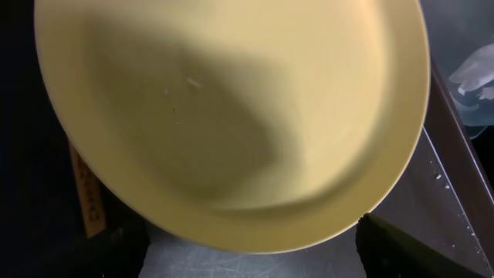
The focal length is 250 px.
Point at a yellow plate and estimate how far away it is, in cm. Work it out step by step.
Pixel: (239, 105)
Opposite edges: (63, 126), (421, 126)
Apparent span = 421 - 63 = 358 px
True span: about 17.0 cm
Distance from the camera = focal length * true span / apparent span = 250 * 17.0 / 358 = 11.9 cm
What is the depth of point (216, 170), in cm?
12.1
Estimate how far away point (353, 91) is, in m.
0.144
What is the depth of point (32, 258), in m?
0.097
